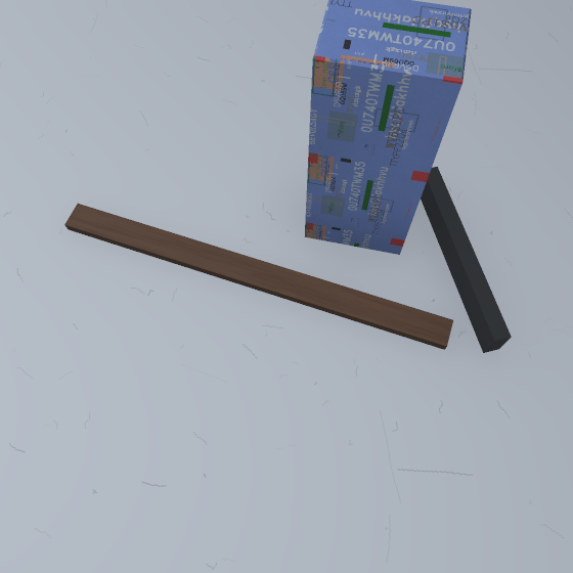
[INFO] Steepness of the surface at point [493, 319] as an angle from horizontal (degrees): 0 deg
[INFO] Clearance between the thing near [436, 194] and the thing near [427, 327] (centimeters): 1.0 centimeters
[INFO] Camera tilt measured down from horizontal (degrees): 65 deg
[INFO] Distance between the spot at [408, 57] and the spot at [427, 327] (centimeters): 13.0 centimeters
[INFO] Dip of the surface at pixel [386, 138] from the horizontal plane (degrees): 90 deg
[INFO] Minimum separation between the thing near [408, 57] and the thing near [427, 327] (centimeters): 2.2 centimeters
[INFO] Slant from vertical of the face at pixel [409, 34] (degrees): 90 deg
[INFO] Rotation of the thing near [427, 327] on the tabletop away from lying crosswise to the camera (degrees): 19 deg
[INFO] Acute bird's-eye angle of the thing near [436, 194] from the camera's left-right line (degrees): 76 deg
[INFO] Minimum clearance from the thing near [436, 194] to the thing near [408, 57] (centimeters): 0.7 centimeters
